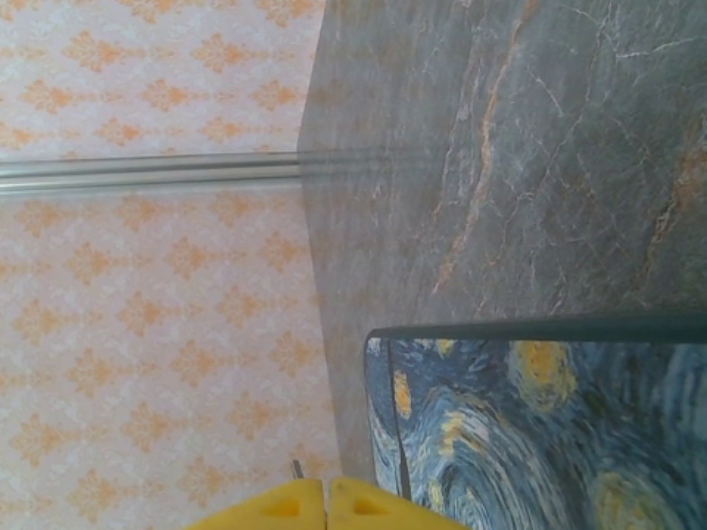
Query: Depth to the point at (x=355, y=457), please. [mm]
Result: 557
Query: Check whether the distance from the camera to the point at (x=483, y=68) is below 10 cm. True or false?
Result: False.
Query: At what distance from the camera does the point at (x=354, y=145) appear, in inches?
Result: 18.6
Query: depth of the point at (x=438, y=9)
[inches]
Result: 11.6
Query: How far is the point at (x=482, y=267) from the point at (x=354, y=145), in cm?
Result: 23.4
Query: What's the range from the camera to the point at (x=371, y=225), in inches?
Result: 17.3
